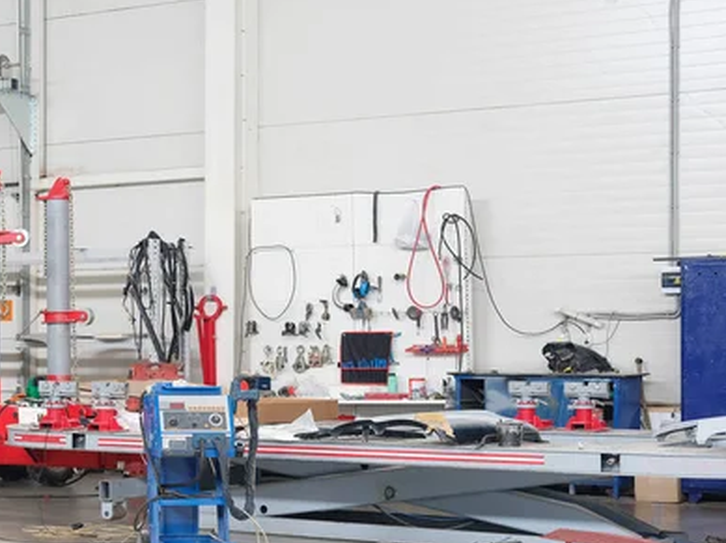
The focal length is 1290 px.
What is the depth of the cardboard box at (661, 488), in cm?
832.0
